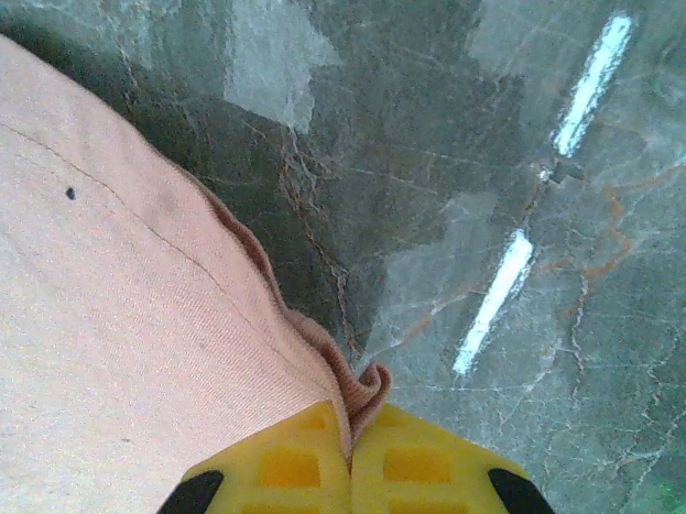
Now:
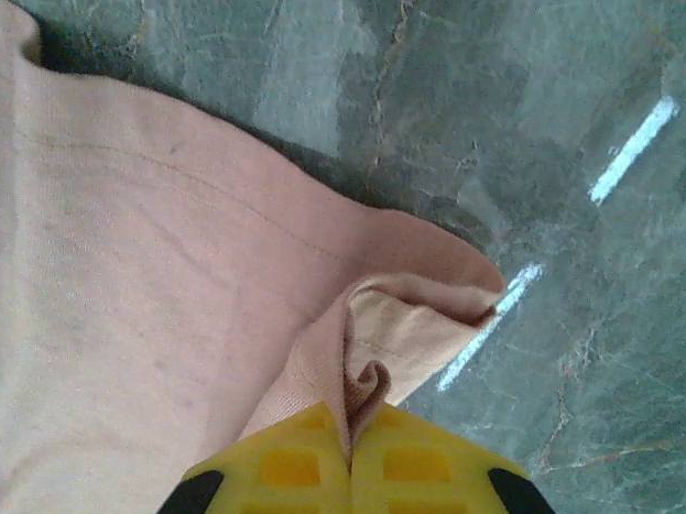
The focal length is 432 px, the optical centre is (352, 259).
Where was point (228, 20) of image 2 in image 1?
out of view
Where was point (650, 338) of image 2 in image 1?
[362, 116]
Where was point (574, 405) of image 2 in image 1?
[337, 251]
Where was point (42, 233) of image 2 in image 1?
out of view
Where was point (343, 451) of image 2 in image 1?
on the gripper
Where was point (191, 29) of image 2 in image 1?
out of view
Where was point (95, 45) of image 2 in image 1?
out of view
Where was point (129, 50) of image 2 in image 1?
out of view
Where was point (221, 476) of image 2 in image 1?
on the gripper
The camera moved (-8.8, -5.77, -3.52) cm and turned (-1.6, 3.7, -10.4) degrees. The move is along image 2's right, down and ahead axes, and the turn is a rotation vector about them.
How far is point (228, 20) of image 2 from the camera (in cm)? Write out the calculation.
In image 1: out of view, so can't triangulate
Depth ≈ 9.9 cm
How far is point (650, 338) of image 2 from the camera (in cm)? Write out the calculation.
In image 1: (362, 116)
Lens distortion: small
Without the rotation = (362, 116) rotated by (1.6, -3.7, 10.4) degrees = (361, 104)
Shift in x = 361 - 650 = -289 px
Pixels from centre = 361 - 352 = 9 px
Depth = (focal length * move right - pixels from centre * move ahead) / shift = (432 * (-8.8) - 9 * (-3.52)) / (-289) = (-3801.6 - (-31.68)) / (-289) = -3769.92 / (-289) = 13.0 cm
